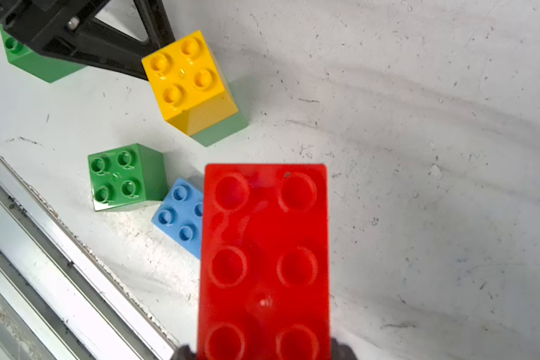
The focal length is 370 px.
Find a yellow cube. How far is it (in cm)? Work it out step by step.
Location: (185, 76)
Edge pixels: (158, 100), (219, 71)
Span in pixels = sqrt((219 - 158)^2 + (100 - 71)^2) = 68 px
Actual span ≈ 3.2 cm
Depth = focal length * actual span / span in pixels = 370 * 3.2 / 68 = 17.4 cm
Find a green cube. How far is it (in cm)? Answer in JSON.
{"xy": [126, 172], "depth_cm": 21.1}
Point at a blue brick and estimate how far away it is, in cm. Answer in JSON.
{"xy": [177, 217], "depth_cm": 22.3}
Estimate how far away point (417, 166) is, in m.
0.232
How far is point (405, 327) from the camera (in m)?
0.220
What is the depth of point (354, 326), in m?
0.223
